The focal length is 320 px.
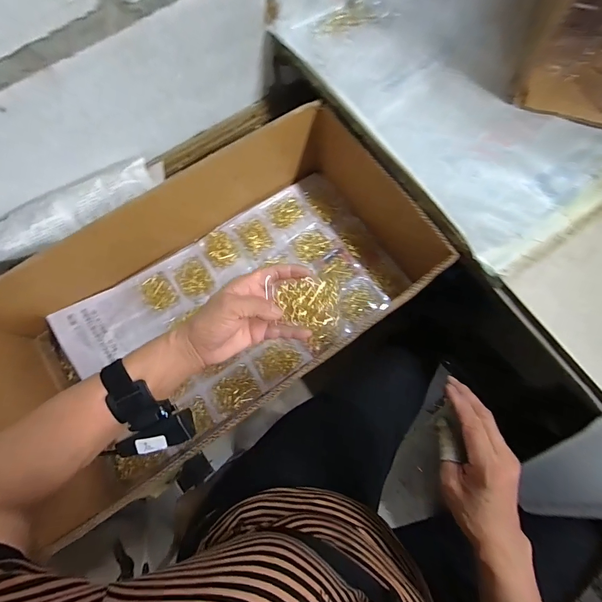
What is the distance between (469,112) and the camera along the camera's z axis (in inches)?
18.07

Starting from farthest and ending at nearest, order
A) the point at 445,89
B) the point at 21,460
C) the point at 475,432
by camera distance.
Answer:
the point at 445,89 > the point at 475,432 > the point at 21,460

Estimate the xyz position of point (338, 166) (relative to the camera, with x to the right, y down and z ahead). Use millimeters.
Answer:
(72, -259, 621)

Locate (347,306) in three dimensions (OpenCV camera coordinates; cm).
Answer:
(8.0, 1.0, 55.1)

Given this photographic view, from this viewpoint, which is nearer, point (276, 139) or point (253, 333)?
point (253, 333)

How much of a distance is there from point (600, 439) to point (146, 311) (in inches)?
26.06

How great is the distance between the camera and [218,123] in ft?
1.867

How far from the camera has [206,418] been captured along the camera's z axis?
0.496 m

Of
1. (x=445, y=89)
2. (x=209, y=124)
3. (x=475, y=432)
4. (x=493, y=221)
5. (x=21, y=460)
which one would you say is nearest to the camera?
(x=21, y=460)

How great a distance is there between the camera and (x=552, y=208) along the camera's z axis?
43.1 centimetres

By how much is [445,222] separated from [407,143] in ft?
0.414

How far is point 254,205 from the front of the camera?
24.00 inches

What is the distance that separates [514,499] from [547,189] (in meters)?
0.389

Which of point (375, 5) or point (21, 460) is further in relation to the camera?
point (375, 5)

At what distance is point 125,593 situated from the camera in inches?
8.71

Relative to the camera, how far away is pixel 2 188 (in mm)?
458

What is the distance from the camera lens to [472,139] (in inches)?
17.54

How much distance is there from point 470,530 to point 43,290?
2.002ft

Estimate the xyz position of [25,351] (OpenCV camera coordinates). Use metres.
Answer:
(-0.454, 0.083, 0.530)

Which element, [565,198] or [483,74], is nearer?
[565,198]

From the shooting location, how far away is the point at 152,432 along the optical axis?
318mm

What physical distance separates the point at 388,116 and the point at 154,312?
48.1 cm

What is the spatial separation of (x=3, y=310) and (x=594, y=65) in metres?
0.902
